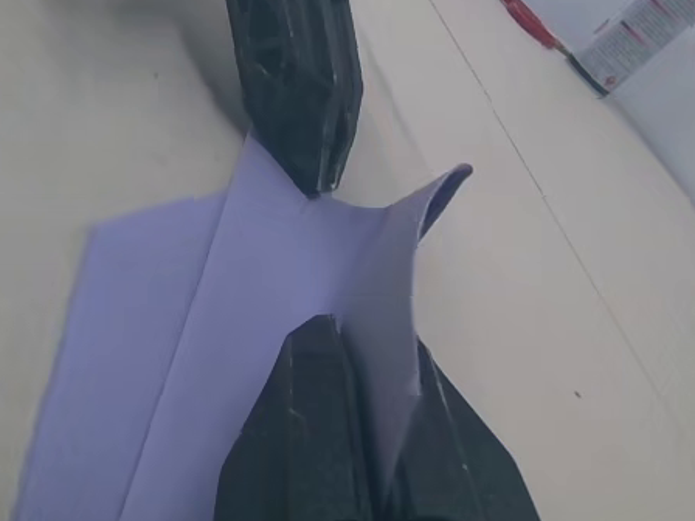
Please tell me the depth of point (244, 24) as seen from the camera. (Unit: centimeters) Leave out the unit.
15.3

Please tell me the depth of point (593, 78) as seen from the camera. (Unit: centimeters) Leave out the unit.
63.5

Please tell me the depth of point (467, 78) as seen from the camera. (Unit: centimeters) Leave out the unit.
36.1

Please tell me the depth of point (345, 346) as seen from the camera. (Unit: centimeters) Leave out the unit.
9.2

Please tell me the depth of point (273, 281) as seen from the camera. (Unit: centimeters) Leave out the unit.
12.4

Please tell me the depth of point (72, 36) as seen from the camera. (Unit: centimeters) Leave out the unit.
14.1

